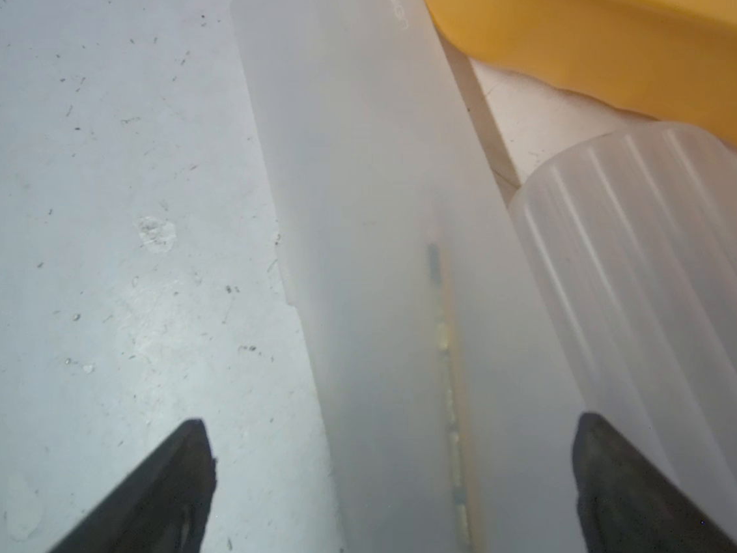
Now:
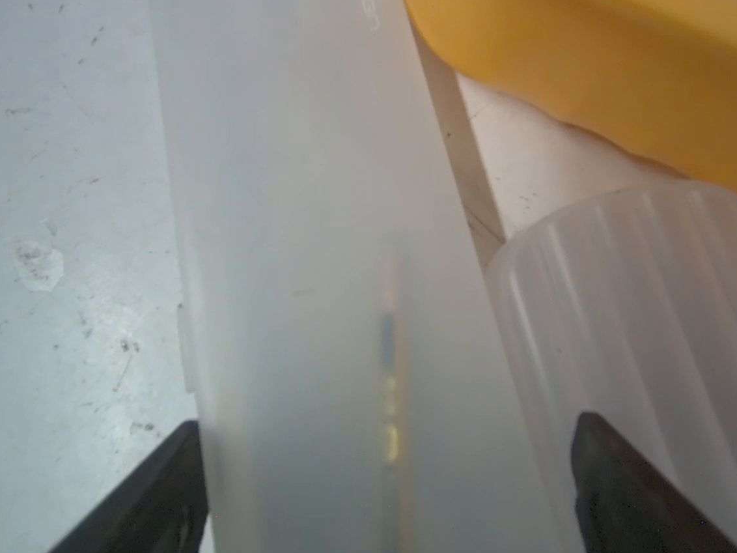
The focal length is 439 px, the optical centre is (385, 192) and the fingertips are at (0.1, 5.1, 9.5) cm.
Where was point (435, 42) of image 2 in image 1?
[454, 36]
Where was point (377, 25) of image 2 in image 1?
[406, 26]
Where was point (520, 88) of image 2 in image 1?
[524, 65]
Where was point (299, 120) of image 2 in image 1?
[350, 106]
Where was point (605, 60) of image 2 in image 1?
[584, 32]
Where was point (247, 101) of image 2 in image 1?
[308, 96]
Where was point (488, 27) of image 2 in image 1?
[494, 17]
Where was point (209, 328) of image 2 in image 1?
[293, 267]
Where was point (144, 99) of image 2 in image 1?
[226, 103]
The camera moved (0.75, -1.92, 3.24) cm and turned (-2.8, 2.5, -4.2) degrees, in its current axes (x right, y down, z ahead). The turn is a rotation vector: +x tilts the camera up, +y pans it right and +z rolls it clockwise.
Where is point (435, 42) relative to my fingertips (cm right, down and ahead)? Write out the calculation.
In image 1: (454, 36)
Lens distortion: small, but non-square pixels can throw off triangulation
Estimated depth: about 13.0 cm
Right of the camera: about 1.5 cm
Down from the camera: about -4.1 cm
From the fingertips = (right, down, depth) - fingertips = (1.5, -4.1, 13.0) - (0.1, 5.1, 9.5) = (1.4, -9.2, 3.5) cm
Is that point where the fingertips would close? no
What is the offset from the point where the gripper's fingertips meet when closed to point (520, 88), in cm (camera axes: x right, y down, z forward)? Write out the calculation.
In image 1: (524, 65)
Lens distortion: small, but non-square pixels can throw off triangulation
Estimated depth: about 12.9 cm
Right of the camera: about 4.0 cm
Down from the camera: about -2.8 cm
From the fingertips = (right, down, depth) - fingertips = (4.0, -2.8, 12.9) - (0.1, 5.1, 9.5) = (3.9, -7.9, 3.4) cm
Is that point where the fingertips would close? no
